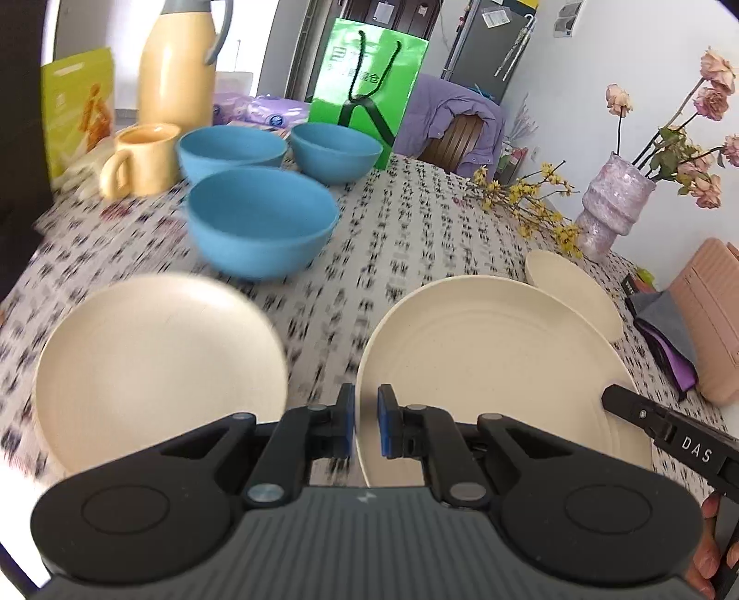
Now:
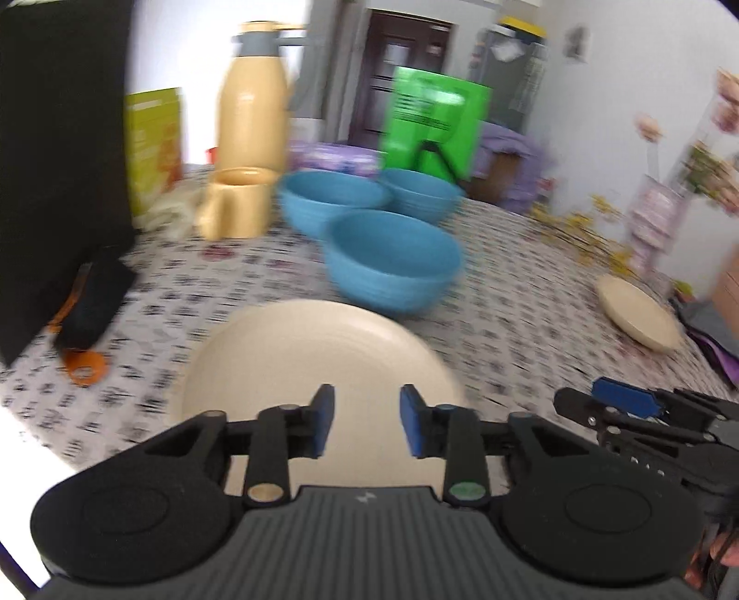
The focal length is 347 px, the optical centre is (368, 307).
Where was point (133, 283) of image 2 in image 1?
[40, 244]
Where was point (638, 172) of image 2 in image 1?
[611, 151]
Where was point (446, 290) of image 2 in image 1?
[303, 255]
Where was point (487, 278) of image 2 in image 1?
[393, 242]
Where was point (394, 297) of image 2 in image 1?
[243, 261]
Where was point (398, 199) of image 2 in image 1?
[303, 154]
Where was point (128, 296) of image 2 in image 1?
[33, 256]
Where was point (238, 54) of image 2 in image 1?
[164, 12]
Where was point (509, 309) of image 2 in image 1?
[406, 278]
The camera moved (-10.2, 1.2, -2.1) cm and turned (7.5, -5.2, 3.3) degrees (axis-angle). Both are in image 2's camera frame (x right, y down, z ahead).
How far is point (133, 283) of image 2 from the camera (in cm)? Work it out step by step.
Same point in image 1: (40, 244)
Lens distortion: too large to triangulate
Estimated depth ≈ 31.6 cm
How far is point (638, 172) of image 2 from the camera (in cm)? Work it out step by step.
Same point in image 1: (611, 151)
Lens distortion: too large to triangulate
Estimated depth ≈ 106.6 cm
